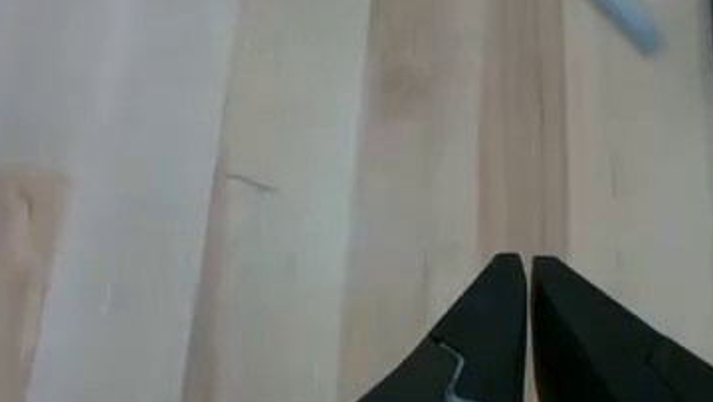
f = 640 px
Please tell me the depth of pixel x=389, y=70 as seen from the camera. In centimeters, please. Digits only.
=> 23.3
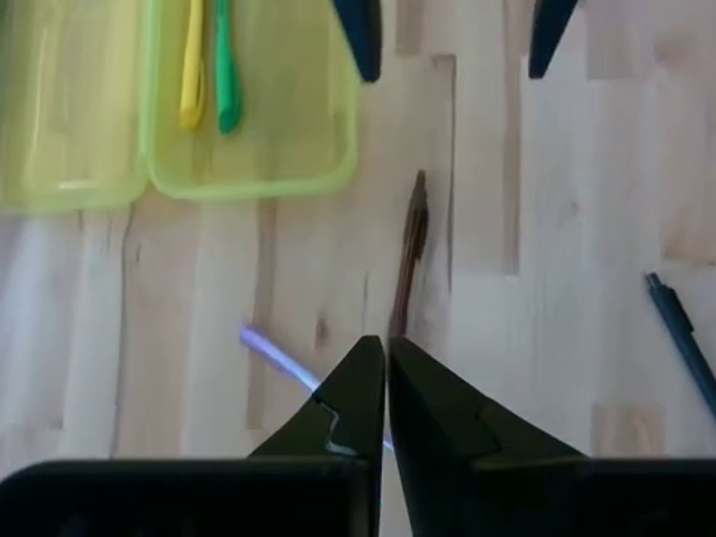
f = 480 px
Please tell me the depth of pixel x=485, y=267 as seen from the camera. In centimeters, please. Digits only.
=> 31.9
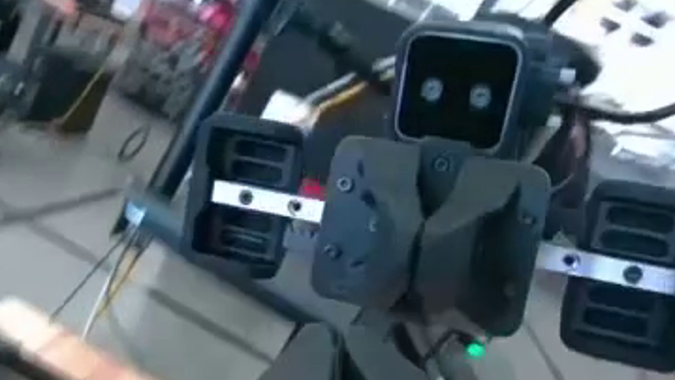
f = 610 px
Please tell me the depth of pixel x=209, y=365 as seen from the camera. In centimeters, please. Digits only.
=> 259.1
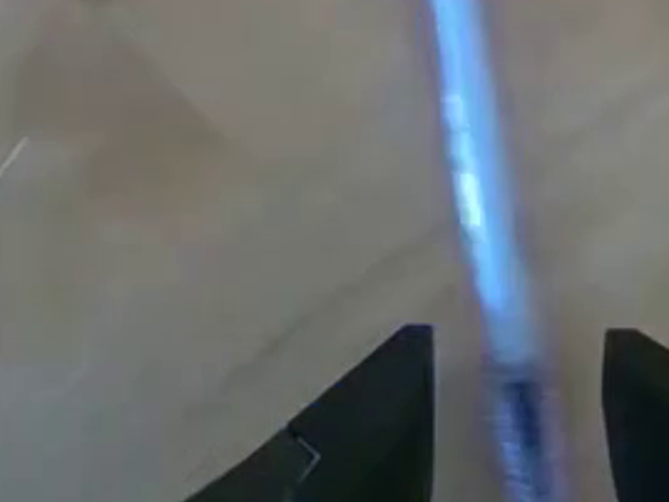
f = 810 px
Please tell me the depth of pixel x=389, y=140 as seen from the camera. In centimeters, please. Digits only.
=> 11.2
